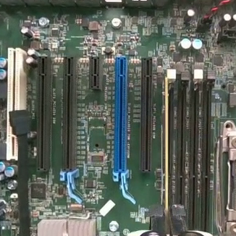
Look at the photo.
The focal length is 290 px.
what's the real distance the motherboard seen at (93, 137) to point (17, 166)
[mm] 66 mm.
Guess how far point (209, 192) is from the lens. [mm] 223 mm.
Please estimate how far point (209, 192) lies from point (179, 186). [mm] 25 mm.
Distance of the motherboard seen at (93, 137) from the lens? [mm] 234 mm.
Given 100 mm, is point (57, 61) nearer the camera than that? Nope.
